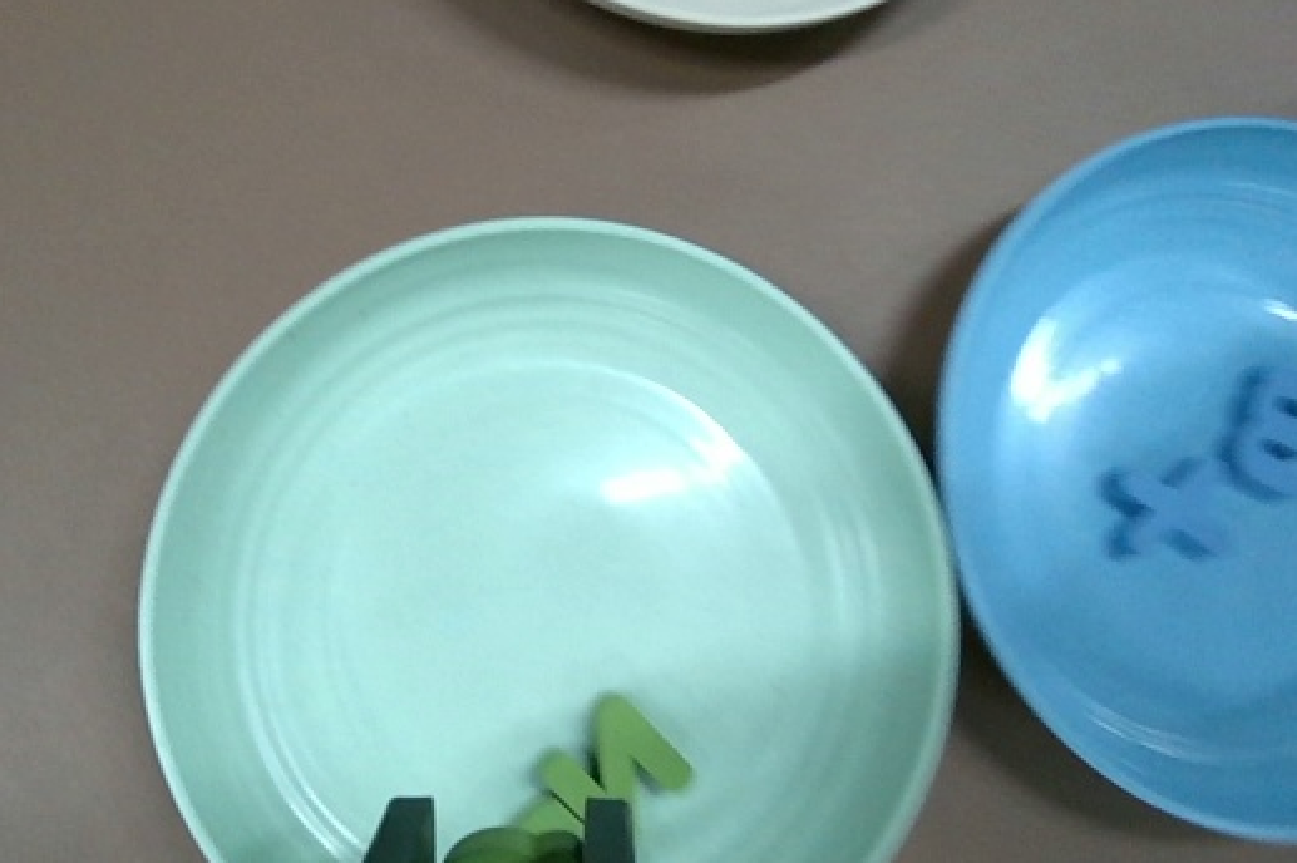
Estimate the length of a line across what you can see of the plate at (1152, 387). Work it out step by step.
True size ≈ 17.5 cm
Edge pixels: (1150, 134), (1150, 801)
Size in the image = 801 - 134 = 667 px
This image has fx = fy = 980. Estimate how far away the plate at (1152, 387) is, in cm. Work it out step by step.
Depth = focal length * true size / size in the image = 980 * 17.5 / 667 = 25.7 cm
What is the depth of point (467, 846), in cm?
15.9
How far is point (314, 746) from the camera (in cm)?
24.4
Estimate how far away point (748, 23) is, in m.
0.26
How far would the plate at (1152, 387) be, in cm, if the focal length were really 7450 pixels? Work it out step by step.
Depth = focal length * true size / size in the image = 7450 * 17.5 / 667 = 195.5 cm
